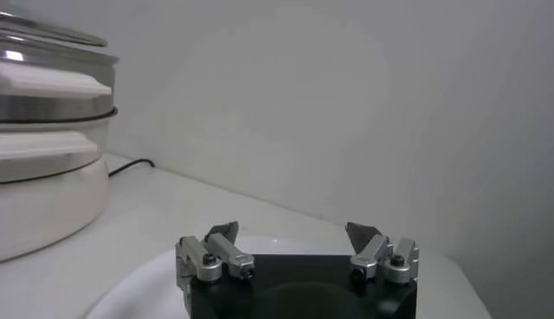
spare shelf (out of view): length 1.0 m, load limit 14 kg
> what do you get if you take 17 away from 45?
28
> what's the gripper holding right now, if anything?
nothing
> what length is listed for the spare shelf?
1.0 m
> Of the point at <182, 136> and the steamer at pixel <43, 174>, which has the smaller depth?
That's the steamer at pixel <43, 174>.
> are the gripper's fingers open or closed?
open
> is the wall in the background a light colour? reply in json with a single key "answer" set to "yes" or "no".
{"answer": "yes"}
